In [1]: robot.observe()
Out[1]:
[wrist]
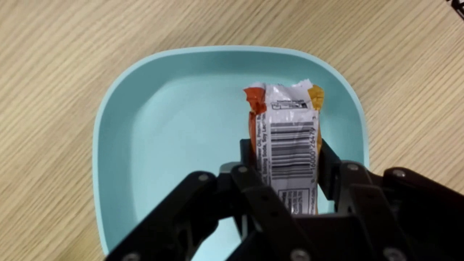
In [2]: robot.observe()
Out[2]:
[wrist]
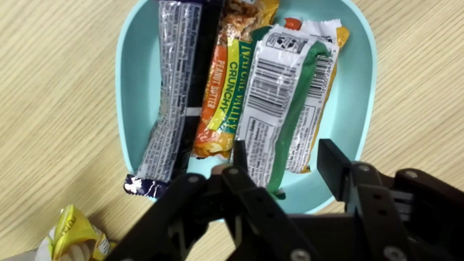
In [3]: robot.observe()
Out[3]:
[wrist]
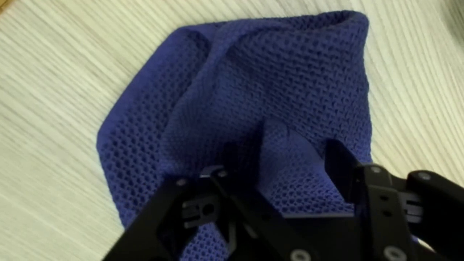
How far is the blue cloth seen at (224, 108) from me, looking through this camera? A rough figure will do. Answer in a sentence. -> The distance from the camera to the blue cloth seen at (224, 108) is 0.17 meters.
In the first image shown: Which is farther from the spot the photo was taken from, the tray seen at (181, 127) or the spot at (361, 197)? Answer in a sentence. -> Out of the tray seen at (181, 127) and the spot at (361, 197), the one further from the camera is the tray seen at (181, 127).
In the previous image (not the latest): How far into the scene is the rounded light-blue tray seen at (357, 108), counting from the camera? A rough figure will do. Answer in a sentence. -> Seen from the camera, the rounded light-blue tray seen at (357, 108) lies at a depth of 0.21 meters.
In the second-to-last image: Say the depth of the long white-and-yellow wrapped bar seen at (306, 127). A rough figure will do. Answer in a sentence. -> The long white-and-yellow wrapped bar seen at (306, 127) sits 0.20 meters from the camera.
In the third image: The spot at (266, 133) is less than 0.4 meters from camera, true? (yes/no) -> Yes
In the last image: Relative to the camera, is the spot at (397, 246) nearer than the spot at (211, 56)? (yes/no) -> Yes
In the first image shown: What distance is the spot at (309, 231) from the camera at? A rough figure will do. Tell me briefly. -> The camera depth at the spot at (309, 231) is 0.09 meters.
